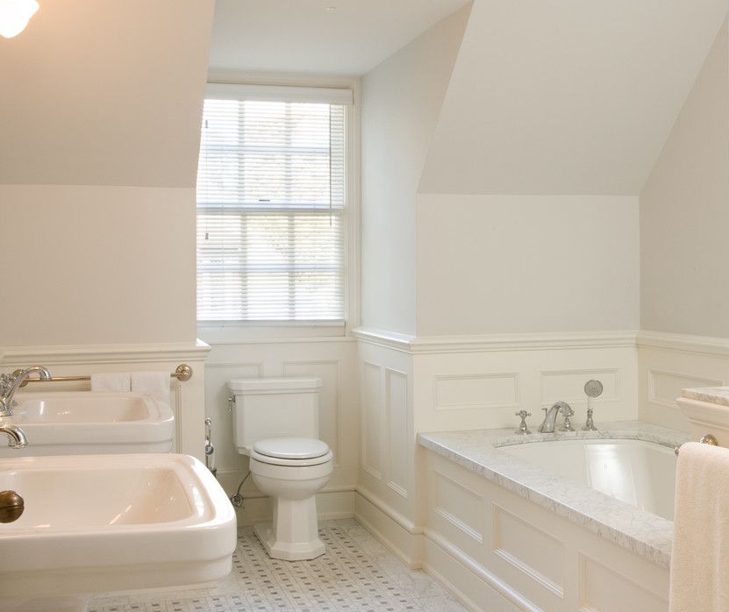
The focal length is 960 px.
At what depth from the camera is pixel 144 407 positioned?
3226 millimetres

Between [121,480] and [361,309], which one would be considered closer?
[121,480]

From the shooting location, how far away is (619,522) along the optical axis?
2634 mm

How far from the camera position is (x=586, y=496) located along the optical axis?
293 cm

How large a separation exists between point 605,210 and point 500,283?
1.94 ft

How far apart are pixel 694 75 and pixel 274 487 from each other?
242cm

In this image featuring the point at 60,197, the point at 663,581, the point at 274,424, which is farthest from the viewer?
the point at 274,424

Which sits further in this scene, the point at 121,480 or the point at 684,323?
the point at 684,323

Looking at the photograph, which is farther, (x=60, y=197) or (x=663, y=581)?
(x=60, y=197)

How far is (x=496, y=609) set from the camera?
3.32m

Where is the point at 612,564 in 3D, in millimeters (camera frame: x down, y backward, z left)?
(709, -2641, -682)

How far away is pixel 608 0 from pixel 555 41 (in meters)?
0.23

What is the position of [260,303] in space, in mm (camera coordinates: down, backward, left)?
(-11, -4680, 504)

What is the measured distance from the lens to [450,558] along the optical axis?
3737mm

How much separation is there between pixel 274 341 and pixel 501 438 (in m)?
1.32

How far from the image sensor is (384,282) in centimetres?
438

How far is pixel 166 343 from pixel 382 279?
3.45ft

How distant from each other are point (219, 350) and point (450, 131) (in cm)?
161

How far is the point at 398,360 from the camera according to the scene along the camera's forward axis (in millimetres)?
4164

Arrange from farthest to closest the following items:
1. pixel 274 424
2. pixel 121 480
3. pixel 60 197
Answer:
1. pixel 274 424
2. pixel 60 197
3. pixel 121 480

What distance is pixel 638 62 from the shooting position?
365 cm

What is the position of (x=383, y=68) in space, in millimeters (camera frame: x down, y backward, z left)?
(-1080, -4351, -88)

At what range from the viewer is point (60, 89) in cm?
339
